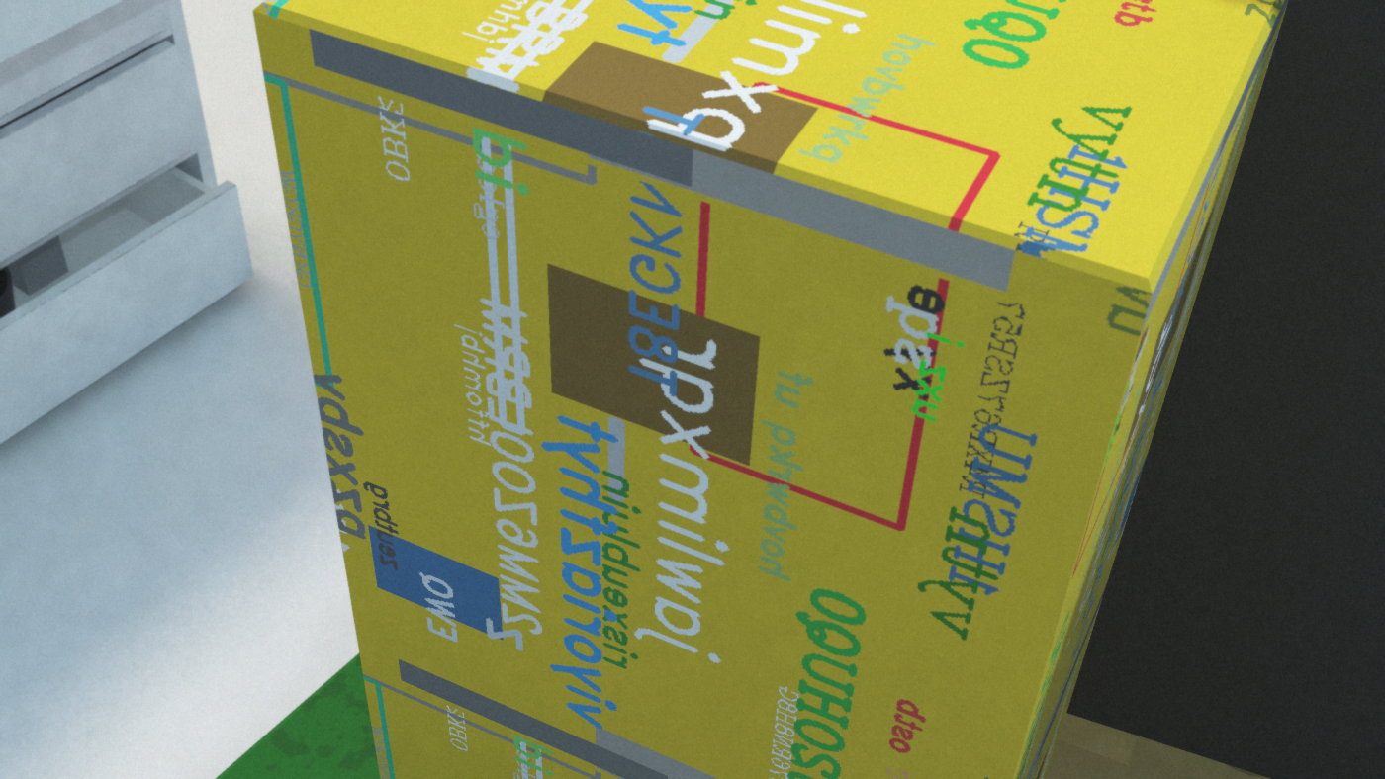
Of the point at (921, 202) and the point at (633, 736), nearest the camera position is the point at (921, 202).
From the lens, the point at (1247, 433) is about 26 cm away.
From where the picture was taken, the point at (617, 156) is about 16 cm away.
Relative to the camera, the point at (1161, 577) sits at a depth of 28 cm.
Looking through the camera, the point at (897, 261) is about 16 cm away.
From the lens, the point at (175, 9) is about 143 cm away.
